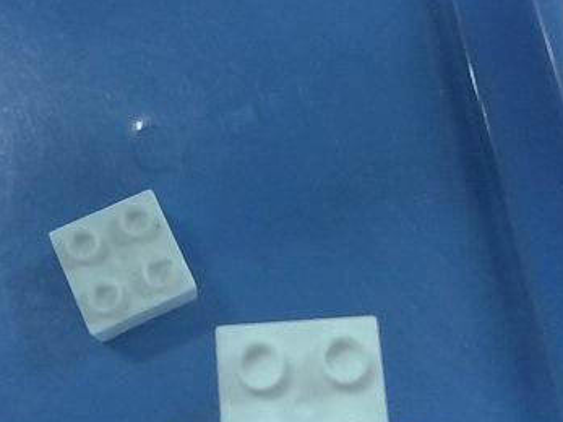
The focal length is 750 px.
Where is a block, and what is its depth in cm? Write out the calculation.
Pixel: (304, 419)
Opposite edges: (220, 413), (385, 400)
Size in the image = sqrt((385 - 220)^2 + (413 - 400)^2) = 166 px
Physical size: about 3.2 cm
Depth = focal length * physical size / size in the image = 750 * 3.2 / 166 = 14.5 cm
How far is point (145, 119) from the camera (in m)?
0.245
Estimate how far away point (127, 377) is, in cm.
22.2
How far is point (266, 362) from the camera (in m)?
0.147
